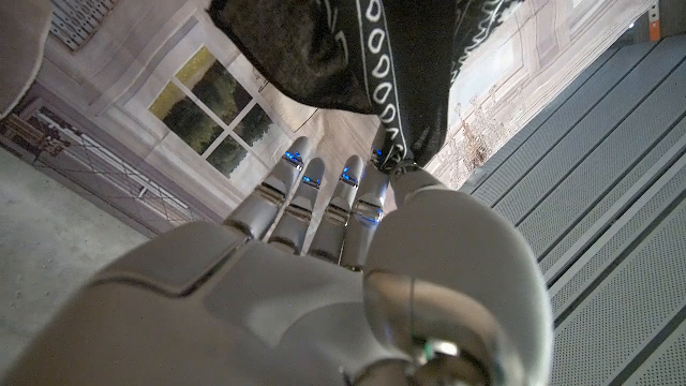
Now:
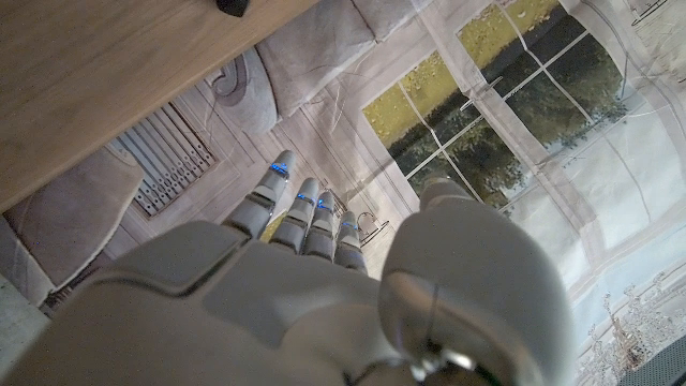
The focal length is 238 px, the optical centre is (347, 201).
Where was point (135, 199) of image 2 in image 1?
[52, 33]
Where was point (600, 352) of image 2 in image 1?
[455, 147]
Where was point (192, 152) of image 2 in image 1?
out of view
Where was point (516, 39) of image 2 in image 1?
out of view
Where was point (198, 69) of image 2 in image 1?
out of view
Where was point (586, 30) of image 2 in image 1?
out of view
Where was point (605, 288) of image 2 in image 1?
[456, 97]
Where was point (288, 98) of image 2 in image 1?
out of view
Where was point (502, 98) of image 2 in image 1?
out of view
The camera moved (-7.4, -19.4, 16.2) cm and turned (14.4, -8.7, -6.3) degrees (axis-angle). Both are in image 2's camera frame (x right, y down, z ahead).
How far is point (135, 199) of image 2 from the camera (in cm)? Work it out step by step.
Match in image 1: (52, 33)
Lens distortion: small, but non-square pixels can throw off triangulation
Depth ≈ 37.3 cm
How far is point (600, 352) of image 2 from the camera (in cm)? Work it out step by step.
Match in image 1: (455, 147)
Lens distortion: small, but non-square pixels can throw off triangulation
Depth ≈ 43.4 cm
